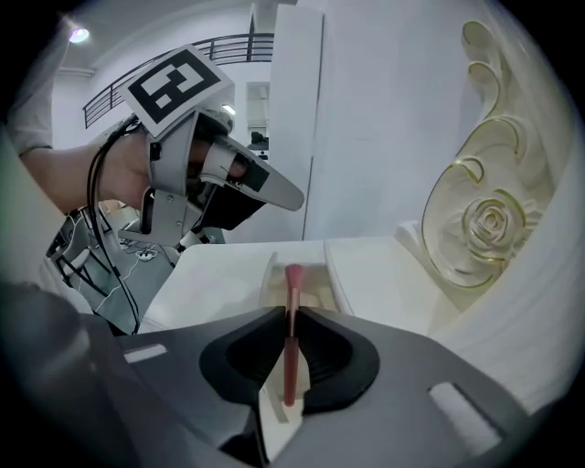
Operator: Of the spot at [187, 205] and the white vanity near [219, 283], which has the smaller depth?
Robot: The spot at [187, 205]
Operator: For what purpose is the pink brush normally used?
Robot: It is normally used for applying makeup.
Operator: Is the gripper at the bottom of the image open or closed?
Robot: The gripper is closed around a pink brush.
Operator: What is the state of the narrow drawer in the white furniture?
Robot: Pulled open
